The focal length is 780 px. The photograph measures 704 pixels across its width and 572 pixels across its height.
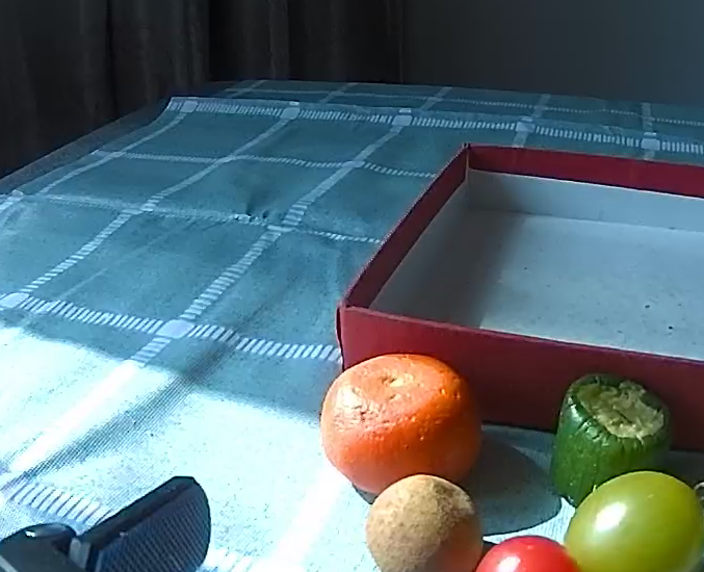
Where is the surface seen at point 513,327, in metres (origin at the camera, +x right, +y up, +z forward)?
(0.061, -0.016, 0.290)

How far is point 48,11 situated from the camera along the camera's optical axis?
0.84m

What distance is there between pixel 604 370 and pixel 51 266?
0.27 meters

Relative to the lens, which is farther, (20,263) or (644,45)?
(644,45)

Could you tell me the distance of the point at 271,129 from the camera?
57.3cm

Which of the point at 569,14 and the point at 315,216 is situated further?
the point at 569,14

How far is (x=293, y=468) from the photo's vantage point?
0.744ft

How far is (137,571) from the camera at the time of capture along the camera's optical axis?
11.0 cm

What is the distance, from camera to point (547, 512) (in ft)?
0.67

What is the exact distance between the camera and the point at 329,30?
4.035 ft

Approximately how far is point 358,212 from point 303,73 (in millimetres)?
903

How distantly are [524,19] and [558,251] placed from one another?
1020mm

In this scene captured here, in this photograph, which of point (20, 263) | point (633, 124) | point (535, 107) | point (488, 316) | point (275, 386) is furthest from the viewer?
point (535, 107)

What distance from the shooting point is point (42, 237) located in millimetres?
397

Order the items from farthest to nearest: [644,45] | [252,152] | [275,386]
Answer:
1. [644,45]
2. [252,152]
3. [275,386]

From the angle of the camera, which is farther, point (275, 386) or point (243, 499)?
point (275, 386)

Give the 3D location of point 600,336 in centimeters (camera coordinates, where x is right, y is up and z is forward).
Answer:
(9.3, -1.9, 28.1)

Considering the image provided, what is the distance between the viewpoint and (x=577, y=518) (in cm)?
17.1

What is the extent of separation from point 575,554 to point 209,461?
0.12 meters

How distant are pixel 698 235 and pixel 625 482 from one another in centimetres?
23.2

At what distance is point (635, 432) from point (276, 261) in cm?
20.1

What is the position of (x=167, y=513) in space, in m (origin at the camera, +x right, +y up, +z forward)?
(-0.031, -0.037, 0.122)

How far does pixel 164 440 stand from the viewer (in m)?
0.24
